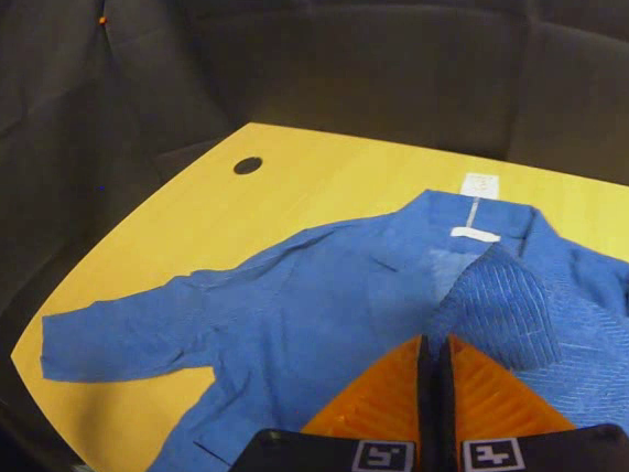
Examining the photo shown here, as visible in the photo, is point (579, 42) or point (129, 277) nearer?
point (579, 42)

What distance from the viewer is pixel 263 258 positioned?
43.6cm

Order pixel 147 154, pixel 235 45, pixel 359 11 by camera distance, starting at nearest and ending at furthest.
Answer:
pixel 359 11 < pixel 235 45 < pixel 147 154

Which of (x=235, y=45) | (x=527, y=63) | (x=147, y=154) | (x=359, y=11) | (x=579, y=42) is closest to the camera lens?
(x=579, y=42)

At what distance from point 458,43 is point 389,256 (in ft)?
1.051

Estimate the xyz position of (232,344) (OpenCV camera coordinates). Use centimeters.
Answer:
(-9.1, 12.6, 34.6)

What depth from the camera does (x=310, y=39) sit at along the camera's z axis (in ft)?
1.581

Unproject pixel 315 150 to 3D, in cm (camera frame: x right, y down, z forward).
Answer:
(-0.3, -17.3, 62.5)

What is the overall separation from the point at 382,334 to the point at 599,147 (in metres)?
0.407

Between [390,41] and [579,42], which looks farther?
[390,41]

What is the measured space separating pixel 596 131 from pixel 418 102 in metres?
0.271

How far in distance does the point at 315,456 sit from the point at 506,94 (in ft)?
1.594

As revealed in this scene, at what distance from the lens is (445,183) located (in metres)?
0.476

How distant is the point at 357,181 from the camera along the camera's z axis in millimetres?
526

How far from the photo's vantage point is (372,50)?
0.442 metres

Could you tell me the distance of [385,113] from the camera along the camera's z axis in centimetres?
53.3

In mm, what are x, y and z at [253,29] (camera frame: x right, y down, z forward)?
(-138, -398, 522)

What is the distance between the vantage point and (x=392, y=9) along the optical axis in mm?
370

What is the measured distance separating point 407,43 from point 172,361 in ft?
1.749

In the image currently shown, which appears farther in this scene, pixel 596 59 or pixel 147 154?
pixel 147 154

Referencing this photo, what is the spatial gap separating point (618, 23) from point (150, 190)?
1075 mm

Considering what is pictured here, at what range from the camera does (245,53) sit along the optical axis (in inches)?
22.91

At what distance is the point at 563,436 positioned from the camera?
0.057 meters
